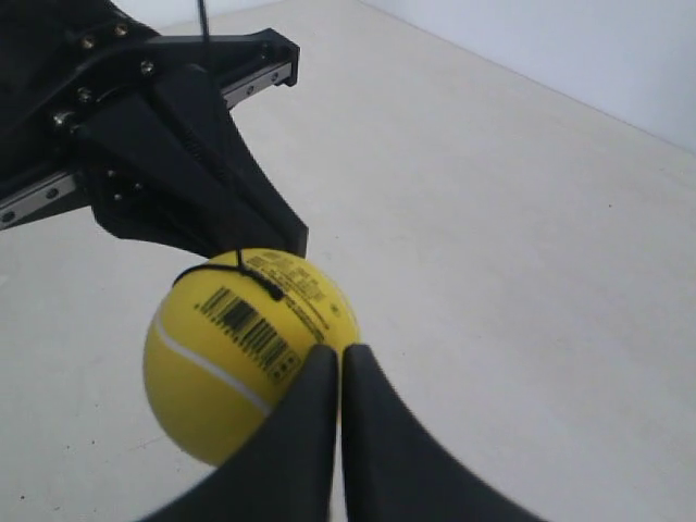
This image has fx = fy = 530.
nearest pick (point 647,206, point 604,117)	point 647,206
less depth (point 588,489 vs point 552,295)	point 588,489
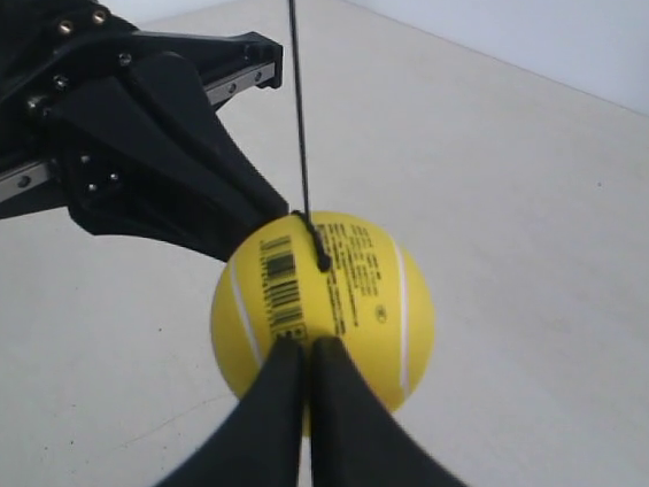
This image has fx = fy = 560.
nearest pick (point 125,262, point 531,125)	point 125,262
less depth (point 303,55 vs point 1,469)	point 1,469
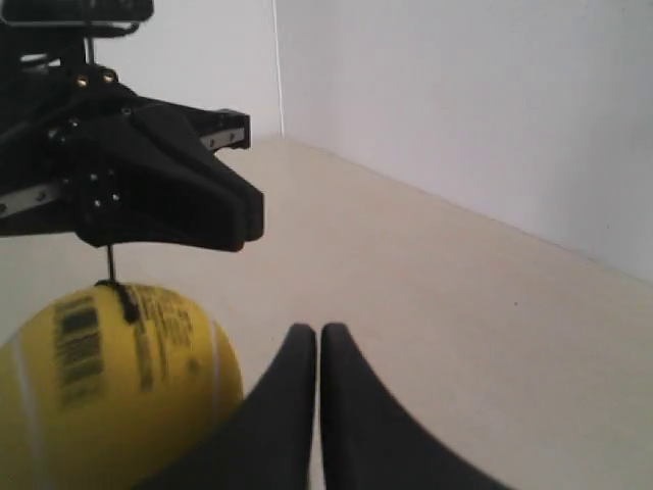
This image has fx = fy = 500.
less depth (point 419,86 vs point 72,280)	point 72,280
